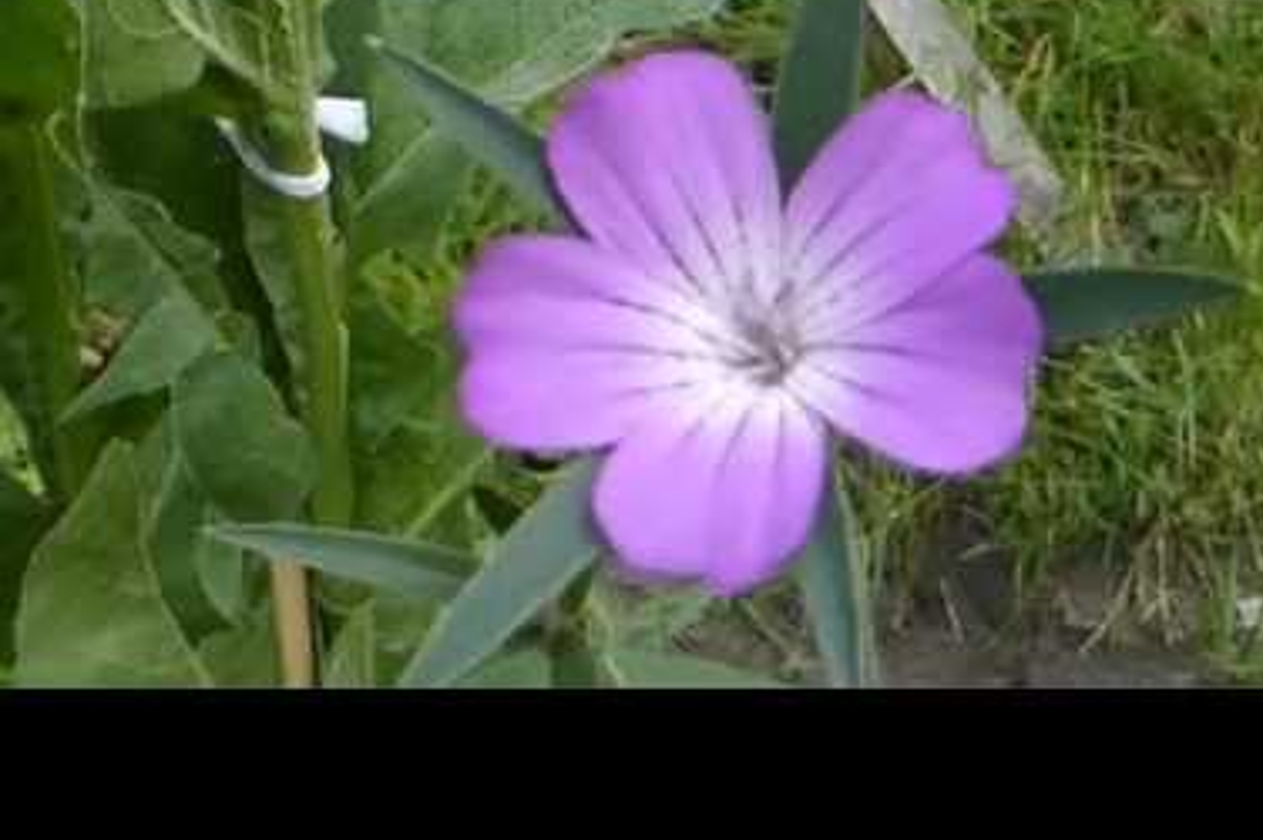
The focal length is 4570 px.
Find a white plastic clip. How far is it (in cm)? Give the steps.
Position in the image: (314, 179)
Opposite edges: (246, 169), (367, 119)
Span in the image = sqrt((367 - 246)^2 + (169 - 119)^2) = 131 px
True span: about 1.7 cm
Depth = focal length * true span / span in the image = 4570 * 1.7 / 131 = 59.3 cm
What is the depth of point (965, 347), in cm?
44.1
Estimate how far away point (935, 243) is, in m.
0.45
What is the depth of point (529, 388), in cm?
44.3
